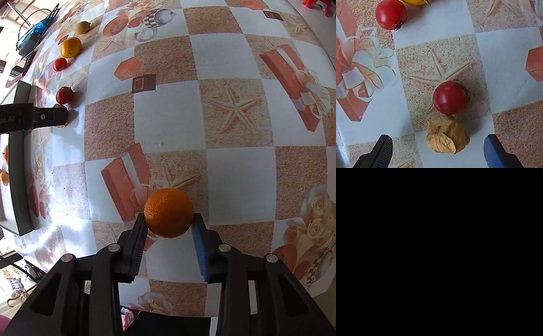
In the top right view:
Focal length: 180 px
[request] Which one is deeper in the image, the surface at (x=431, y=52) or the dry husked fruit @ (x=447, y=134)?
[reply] It would be the surface at (x=431, y=52).
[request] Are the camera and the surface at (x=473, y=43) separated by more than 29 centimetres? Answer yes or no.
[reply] No
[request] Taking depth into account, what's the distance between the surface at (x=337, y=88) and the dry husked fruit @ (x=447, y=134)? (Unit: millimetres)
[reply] 91 millimetres or so.
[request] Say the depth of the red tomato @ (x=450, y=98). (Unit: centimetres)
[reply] 11.0 centimetres, roughly.
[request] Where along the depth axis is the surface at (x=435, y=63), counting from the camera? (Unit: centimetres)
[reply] I'd say 12.7 centimetres.
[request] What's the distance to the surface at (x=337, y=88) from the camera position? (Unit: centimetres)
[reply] Roughly 12.2 centimetres.
